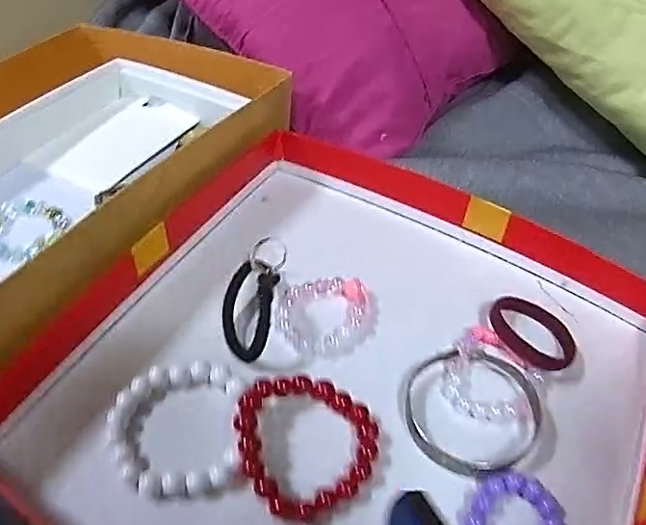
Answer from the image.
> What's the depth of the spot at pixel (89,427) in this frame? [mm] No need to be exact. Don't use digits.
Two hundred thirty-two millimetres
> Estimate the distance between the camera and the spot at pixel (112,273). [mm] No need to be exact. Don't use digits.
Two hundred sixty-seven millimetres
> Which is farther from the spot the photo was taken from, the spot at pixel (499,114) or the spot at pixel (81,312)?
The spot at pixel (499,114)
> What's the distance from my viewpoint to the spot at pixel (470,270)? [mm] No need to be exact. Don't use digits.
Three hundred thirty-two millimetres
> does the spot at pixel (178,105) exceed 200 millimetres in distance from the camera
Yes
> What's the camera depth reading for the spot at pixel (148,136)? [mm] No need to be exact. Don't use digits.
Three hundred ninety-two millimetres
